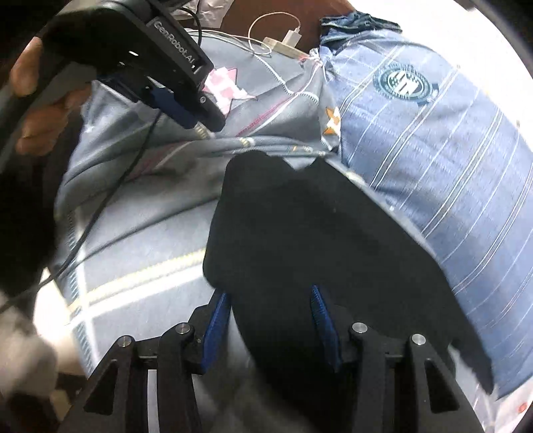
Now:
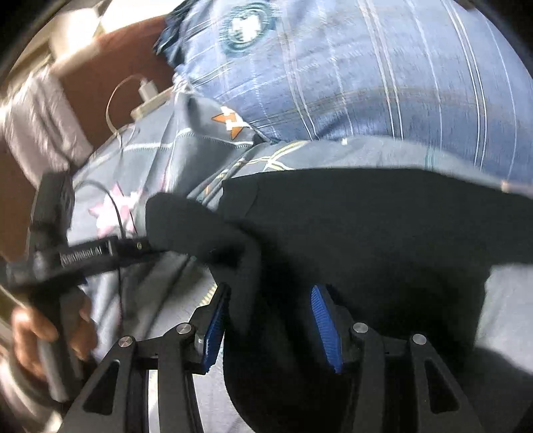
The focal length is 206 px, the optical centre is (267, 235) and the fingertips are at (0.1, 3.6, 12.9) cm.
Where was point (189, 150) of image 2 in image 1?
[307, 110]
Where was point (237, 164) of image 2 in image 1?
[320, 153]
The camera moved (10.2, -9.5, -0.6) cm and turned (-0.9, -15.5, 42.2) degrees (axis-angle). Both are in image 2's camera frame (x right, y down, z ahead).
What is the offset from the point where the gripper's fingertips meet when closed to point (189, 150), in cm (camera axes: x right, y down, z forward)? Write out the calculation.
Same point in image 1: (307, 110)
Lens distortion: noticeable, but triangulation still works here
Corrected for the turn = (307, 110) rotated by (0.9, 15.5, -42.2) degrees = (261, 88)
Shift in x = 261 - 189 = 72 px
Pixels from centre = 261 - 267 = -6 px
Depth = (focal length · move right - pixels from centre · move ahead) / shift = (206 · 10.2 - (-6) · (-0.6)) / 72 = (2101.2 - 3.6) / 72 = 2097.6 / 72 = 29.1 cm
Right of the camera ≈ -12.5 cm
Down from the camera ≈ -13.6 cm
Offset = (right, down, depth) - fingertips = (-12.5, -13.6, 29.1) - (0.1, 3.6, 12.9) = (-12.6, -17.2, 16.2) cm
Is that point where the fingertips would close? no
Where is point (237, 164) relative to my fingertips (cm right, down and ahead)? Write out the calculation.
Same point in image 1: (320, 153)
Lens distortion: small
Corrected for the turn = (320, 153) rotated by (0.9, 15.5, -42.2) degrees = (301, 108)
Shift in x = 301 - 237 = 64 px
Pixels from centre = 301 - 267 = 34 px
Depth = (focal length · move right - pixels from centre · move ahead) / shift = (206 · 10.2 - 34 · (-0.6)) / 64 = (2101.2 - (-20.4)) / 64 = 2121.6 / 64 = 33.1 cm
Right of the camera ≈ -5.0 cm
Down from the camera ≈ -12.1 cm
Offset = (right, down, depth) - fingertips = (-5.0, -12.1, 33.1) - (0.1, 3.6, 12.9) = (-5.1, -15.7, 20.2) cm
Is that point where the fingertips would close? no
